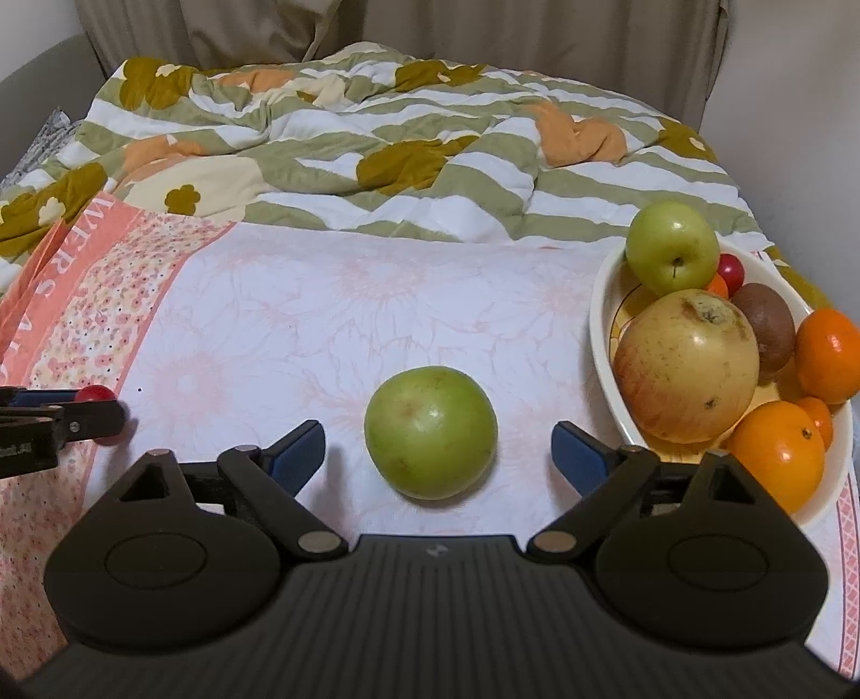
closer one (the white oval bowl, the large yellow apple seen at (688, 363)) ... the large yellow apple
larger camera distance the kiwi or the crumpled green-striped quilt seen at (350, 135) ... the crumpled green-striped quilt
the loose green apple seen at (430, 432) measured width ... 5.0 centimeters
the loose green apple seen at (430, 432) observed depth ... 13.6 centimeters
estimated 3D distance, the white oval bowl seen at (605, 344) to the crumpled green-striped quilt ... 63.6 centimeters
